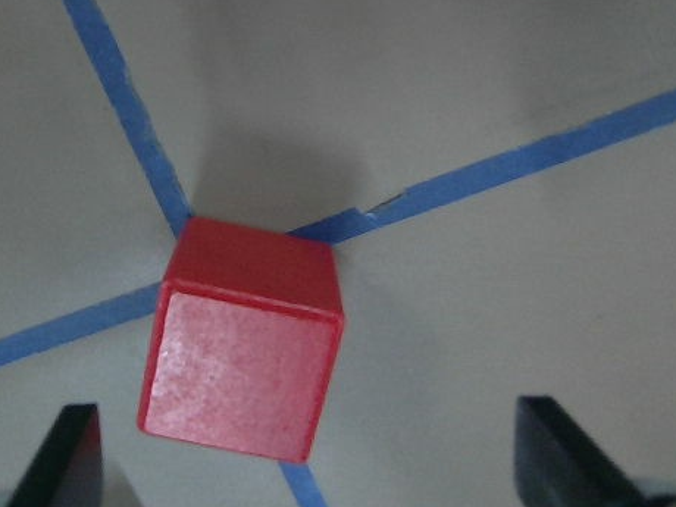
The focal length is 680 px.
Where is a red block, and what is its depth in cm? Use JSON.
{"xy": [247, 329], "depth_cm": 17.9}
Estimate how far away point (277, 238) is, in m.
0.216
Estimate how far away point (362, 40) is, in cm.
20.3
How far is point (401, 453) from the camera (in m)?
0.244
